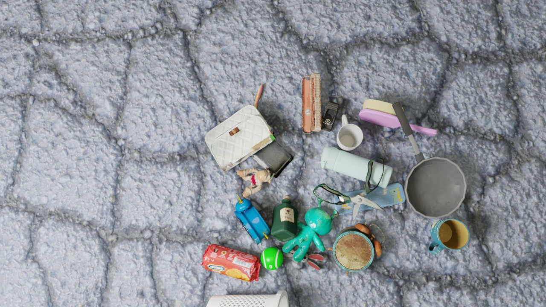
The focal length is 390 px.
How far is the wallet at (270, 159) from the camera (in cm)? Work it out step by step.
Endpoints: (255, 153), (279, 174)
Physical size ≈ 9.9 cm
Size in pixels = √((279 − 255)² + (174 − 153)²) = 32 px
Depth = focal length × physical size ÷ size in pixels = 390 × 9.9 ÷ 32 = 120.7 cm
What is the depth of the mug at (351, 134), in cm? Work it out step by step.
Endpoints: (345, 114), (345, 150)
Physical size ≈ 10.7 cm
Size in pixels = 150 − 114 = 36 px
Depth = focal length × physical size ÷ size in pixels = 390 × 10.7 ÷ 36 = 115.9 cm
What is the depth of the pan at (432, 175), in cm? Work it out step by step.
Endpoints: (399, 102), (414, 211)
Physical size ≈ 31.6 cm
Size in pixels = √((414 − 399)² + (211 − 102)²) = 110 px
Depth = focal length × physical size ÷ size in pixels = 390 × 31.6 ÷ 110 = 112.0 cm
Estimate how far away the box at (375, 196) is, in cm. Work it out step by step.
Endpoints: (334, 205), (404, 192)
Physical size ≈ 21.0 cm
Size in pixels = √((404 − 334)² + (205 − 192)²) = 71 px
Depth = focal length × physical size ÷ size in pixels = 390 × 21.0 ÷ 71 = 115.4 cm
